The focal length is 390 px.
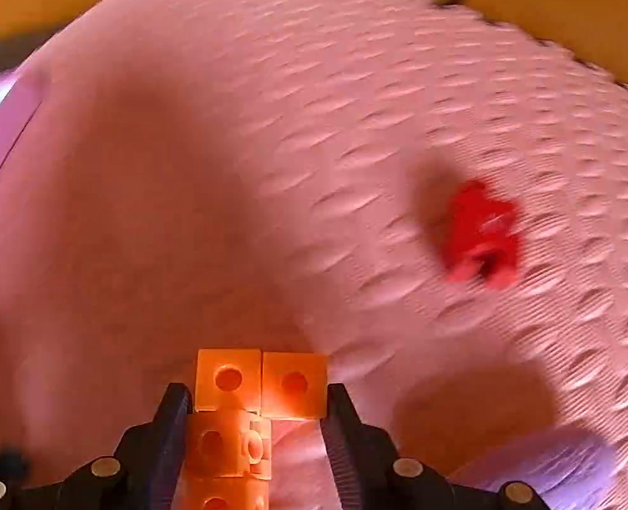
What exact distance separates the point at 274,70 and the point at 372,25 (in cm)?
9.5

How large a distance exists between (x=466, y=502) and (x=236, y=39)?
0.281 meters

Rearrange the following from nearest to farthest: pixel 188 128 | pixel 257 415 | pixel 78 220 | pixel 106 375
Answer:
pixel 257 415
pixel 106 375
pixel 78 220
pixel 188 128

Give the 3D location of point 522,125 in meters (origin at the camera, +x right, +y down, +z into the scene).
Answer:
(0.125, -0.078, 0.198)

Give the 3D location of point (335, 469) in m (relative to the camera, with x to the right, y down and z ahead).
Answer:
(0.008, 0.059, 0.096)

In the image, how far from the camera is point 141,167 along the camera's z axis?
0.179m

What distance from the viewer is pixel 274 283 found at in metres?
0.147

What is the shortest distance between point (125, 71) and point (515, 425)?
300 millimetres

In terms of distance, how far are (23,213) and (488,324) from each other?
0.760ft

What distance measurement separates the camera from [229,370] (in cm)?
10.9

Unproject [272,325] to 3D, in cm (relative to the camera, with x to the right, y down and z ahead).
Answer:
(-1.5, 2.6, 13.9)

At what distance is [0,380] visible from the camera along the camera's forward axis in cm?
12.1

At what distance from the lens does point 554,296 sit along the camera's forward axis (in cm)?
14.5

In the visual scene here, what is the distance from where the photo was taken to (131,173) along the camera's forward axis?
0.177 m

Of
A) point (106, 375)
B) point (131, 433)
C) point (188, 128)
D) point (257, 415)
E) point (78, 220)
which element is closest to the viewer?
point (131, 433)

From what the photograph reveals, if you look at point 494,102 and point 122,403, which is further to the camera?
point 494,102

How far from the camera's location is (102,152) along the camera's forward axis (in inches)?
7.34

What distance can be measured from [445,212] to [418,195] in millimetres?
14

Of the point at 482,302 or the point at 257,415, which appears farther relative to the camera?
the point at 482,302

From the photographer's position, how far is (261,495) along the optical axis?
94mm

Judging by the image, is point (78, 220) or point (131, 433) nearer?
point (131, 433)

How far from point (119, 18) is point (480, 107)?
31.6cm

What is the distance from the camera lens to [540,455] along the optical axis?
8.9cm
